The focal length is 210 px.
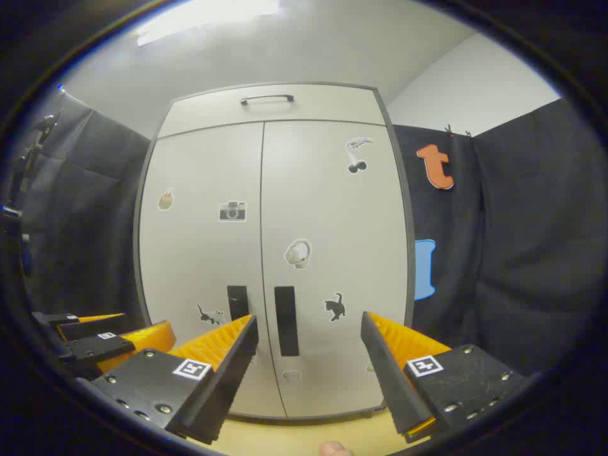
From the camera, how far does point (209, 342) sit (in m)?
0.10

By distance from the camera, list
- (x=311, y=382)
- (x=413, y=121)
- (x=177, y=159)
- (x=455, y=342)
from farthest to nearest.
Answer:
(x=413, y=121) → (x=455, y=342) → (x=177, y=159) → (x=311, y=382)

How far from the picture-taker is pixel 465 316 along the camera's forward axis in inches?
29.47

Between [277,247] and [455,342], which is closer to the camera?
[277,247]

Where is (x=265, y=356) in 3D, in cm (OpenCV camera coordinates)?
(-7.0, 25.9, 29.0)

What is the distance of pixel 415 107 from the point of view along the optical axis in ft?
3.75

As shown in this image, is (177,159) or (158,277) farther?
(177,159)

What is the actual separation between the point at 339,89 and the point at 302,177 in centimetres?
32.5

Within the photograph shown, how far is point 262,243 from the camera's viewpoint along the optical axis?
1.052 ft

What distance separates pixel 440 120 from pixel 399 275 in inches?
53.94

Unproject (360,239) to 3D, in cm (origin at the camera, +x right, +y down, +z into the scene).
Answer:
(9.6, 2.2, 33.2)

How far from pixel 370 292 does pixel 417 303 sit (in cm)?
83.8

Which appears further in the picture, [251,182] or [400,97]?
[400,97]

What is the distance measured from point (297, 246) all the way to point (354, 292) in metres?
0.13

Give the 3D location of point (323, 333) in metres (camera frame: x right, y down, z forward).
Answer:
(0.032, 0.204, 0.303)

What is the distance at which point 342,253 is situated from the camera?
326mm

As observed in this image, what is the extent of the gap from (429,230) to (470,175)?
0.47 metres

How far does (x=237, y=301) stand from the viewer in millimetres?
279

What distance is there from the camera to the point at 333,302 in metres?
0.31

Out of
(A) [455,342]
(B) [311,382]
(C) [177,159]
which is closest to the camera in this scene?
(B) [311,382]

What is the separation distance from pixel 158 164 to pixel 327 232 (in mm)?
375

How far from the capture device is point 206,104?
1.167ft

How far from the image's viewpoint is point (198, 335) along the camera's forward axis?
0.28 metres
